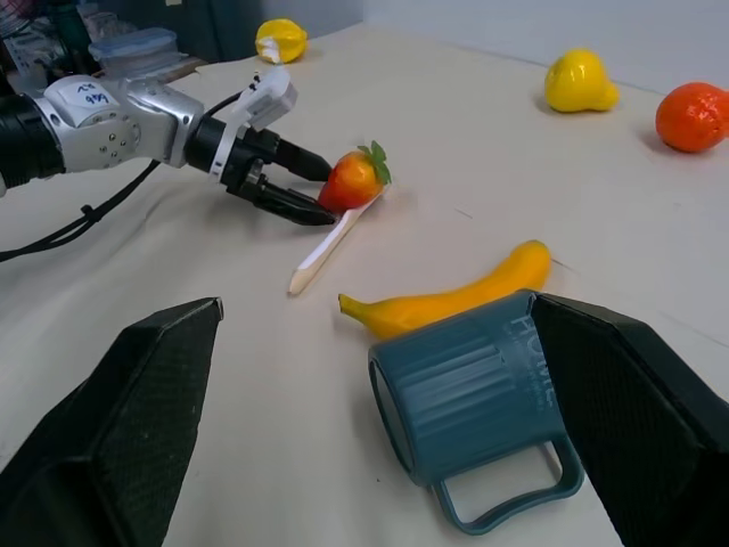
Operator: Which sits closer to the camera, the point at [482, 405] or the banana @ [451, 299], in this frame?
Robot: the point at [482, 405]
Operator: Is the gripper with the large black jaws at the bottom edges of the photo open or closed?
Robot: It is open, with its jaws wide apart.
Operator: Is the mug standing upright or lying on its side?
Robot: The mug is lying on its side.
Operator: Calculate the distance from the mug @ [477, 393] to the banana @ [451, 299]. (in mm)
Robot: 97 mm
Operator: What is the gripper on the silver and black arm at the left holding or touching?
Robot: It is at a red and yellow fruit-like object with green leaves on top.
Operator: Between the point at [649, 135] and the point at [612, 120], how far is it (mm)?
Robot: 51 mm
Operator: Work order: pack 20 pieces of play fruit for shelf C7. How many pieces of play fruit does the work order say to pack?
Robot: The work order says to pack 20 pieces.
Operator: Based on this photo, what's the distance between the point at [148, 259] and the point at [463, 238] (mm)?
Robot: 272 mm
